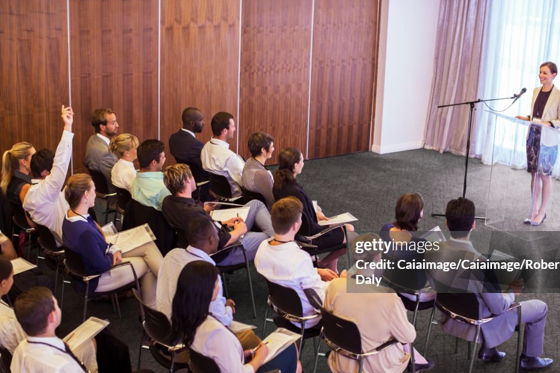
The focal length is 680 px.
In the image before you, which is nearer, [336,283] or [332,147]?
[336,283]

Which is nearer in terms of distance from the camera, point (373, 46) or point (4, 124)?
point (4, 124)

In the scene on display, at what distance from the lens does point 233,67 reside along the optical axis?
27.0 feet

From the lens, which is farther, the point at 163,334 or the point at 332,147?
the point at 332,147

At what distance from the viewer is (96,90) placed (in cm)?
736

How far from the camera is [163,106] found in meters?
7.88

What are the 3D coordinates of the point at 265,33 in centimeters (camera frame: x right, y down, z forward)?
(-18, -188, 837)

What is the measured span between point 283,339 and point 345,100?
6266mm

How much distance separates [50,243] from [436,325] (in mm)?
2783

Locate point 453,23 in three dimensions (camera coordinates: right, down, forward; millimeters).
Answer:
(2371, -2219, 9252)

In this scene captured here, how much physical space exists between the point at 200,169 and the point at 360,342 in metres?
3.21

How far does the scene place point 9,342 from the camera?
3311 millimetres

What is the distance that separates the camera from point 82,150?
24.6ft

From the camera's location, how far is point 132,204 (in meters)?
4.95

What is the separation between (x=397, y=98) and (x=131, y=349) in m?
6.12

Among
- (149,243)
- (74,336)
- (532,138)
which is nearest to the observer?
(74,336)

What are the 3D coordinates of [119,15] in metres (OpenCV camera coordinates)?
(-1.72, -1.84, 7.31)

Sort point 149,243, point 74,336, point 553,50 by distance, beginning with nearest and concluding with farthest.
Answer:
point 74,336, point 149,243, point 553,50

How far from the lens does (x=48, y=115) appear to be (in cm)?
716

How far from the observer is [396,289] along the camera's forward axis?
4225 millimetres

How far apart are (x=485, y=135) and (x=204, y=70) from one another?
12.9ft

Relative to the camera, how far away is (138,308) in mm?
5048

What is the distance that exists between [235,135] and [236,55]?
0.97 m
